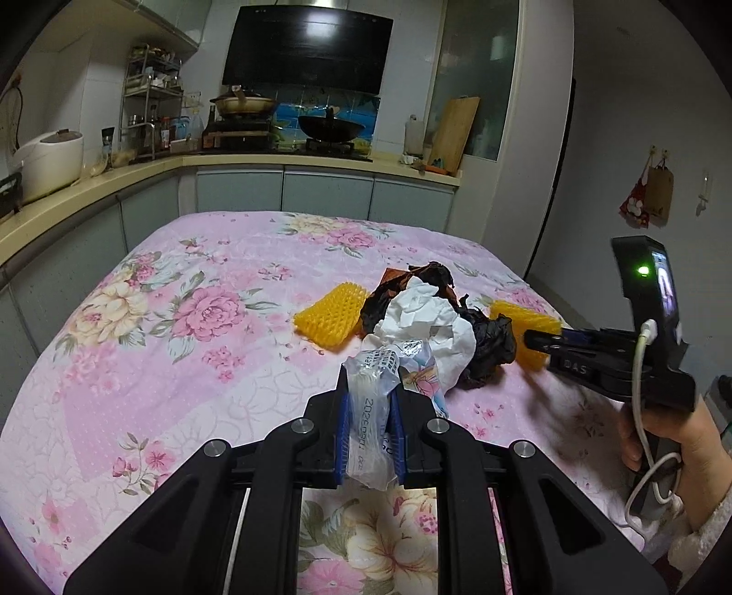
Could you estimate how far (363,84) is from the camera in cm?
116.3

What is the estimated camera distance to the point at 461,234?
1144mm

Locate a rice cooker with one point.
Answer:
[46,160]

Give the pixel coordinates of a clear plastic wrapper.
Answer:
(371, 403)

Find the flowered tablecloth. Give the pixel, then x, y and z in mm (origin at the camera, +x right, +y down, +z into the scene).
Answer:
[183,330], at (-163, 24, 214)

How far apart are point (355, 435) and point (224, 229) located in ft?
1.342

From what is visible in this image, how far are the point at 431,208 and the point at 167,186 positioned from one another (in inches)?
42.87

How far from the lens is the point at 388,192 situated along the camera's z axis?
1103 mm

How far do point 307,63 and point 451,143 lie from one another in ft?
2.813

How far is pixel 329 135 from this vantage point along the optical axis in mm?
1105

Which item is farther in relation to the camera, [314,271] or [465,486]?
[314,271]

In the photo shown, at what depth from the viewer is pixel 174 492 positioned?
1.81 inches

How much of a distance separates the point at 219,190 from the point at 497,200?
3.508 ft

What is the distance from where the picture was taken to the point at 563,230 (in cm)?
190.3

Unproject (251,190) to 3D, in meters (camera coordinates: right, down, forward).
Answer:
(-0.444, -0.440, 0.971)

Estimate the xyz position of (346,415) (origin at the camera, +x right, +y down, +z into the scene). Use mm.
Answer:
(-6, 37, 88)

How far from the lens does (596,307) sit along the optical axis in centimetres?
162.4

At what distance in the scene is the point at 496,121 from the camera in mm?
841

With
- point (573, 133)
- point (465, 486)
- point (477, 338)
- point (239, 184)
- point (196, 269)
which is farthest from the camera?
point (573, 133)

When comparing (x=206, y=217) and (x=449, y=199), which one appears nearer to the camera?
(x=206, y=217)
